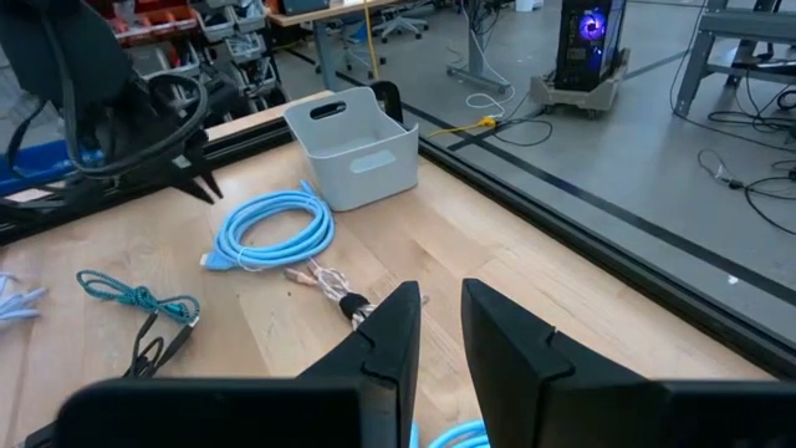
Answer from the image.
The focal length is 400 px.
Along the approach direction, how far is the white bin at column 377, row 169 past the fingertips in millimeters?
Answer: Approx. 372 millimeters
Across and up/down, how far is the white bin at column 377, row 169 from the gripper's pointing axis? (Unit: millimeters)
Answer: Left by 38 millimeters and down by 49 millimeters
